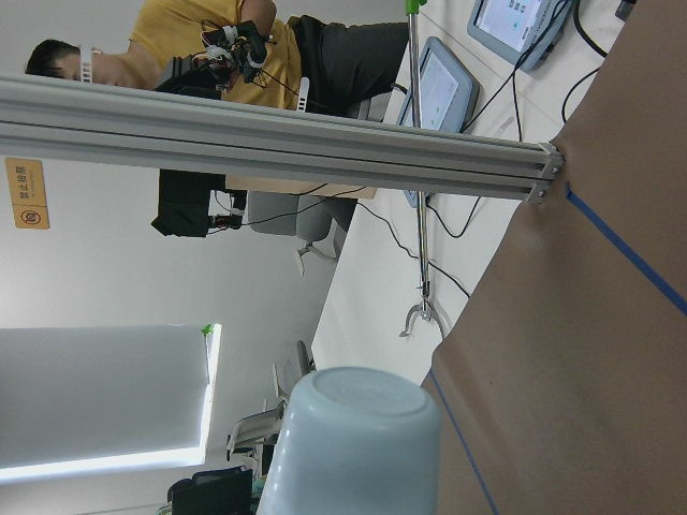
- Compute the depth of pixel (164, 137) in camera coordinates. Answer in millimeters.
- 434 millimeters
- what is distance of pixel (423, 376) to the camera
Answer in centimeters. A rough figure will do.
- 107 centimeters
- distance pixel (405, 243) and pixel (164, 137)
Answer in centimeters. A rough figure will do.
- 79 centimeters
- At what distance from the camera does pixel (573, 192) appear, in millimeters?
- 560 millimeters
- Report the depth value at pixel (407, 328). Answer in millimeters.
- 1126 millimeters
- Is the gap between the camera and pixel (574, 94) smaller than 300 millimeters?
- no
